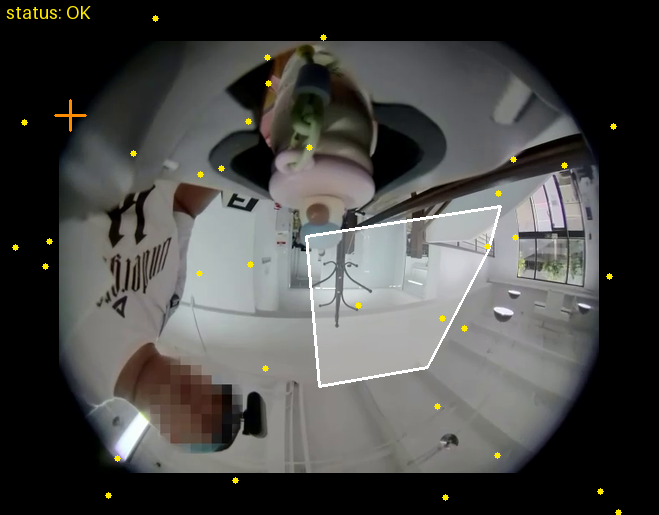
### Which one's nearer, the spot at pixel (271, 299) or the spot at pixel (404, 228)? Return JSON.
{"value": "spot at pixel (271, 299)"}

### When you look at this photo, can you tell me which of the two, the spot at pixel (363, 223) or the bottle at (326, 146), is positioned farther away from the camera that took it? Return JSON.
{"value": "spot at pixel (363, 223)"}

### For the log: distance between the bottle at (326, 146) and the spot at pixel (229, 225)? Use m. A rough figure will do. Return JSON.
{"value_m": 1.9}

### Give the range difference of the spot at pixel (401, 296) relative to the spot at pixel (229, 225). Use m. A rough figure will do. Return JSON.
{"value_m": 2.0}

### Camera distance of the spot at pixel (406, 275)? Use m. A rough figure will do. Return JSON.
{"value_m": 3.7}

